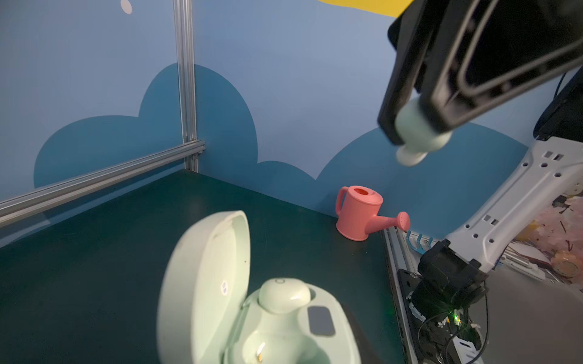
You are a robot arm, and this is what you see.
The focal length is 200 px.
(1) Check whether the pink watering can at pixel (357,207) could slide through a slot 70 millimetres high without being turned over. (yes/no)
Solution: no
